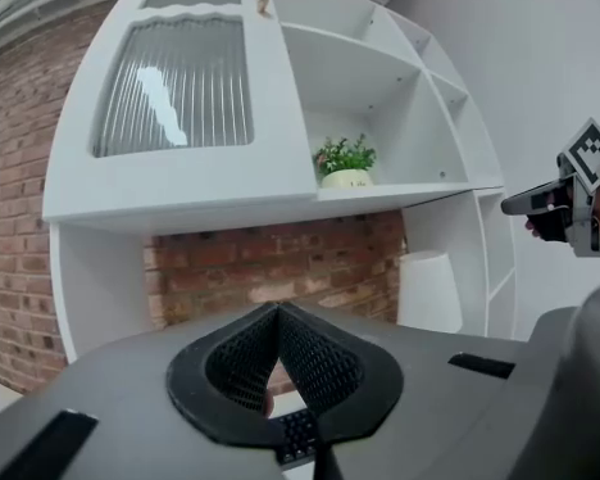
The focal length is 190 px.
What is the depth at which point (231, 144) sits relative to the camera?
169 mm

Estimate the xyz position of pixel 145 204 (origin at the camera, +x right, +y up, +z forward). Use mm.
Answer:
(-134, 27, 136)

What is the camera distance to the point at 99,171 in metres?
0.12

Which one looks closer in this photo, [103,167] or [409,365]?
[409,365]

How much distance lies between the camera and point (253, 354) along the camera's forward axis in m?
0.09

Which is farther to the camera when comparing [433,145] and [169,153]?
[433,145]

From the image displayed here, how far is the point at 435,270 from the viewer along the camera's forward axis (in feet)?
1.24

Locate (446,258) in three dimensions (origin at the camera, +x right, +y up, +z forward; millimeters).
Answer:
(317, -49, 383)

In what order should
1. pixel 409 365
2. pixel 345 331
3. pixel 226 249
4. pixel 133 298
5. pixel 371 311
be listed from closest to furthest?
pixel 409 365 < pixel 345 331 < pixel 133 298 < pixel 226 249 < pixel 371 311

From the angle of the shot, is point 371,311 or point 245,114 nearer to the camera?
point 245,114

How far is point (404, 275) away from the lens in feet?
1.40

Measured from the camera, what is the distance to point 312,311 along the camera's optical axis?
0.11 meters

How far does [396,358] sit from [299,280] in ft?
1.55

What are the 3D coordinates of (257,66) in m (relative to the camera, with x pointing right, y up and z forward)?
(-0.047, 0.209, 0.174)

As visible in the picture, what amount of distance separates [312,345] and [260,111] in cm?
21.0

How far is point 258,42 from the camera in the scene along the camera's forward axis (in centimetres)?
17.4

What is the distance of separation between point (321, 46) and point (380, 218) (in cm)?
51.9

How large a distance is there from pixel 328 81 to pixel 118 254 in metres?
0.57

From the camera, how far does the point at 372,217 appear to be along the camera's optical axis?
61.9 centimetres

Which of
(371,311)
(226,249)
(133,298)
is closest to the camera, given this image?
(133,298)

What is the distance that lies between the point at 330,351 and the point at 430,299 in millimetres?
408

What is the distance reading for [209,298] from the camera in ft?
1.46

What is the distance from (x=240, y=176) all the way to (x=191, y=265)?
0.36 metres
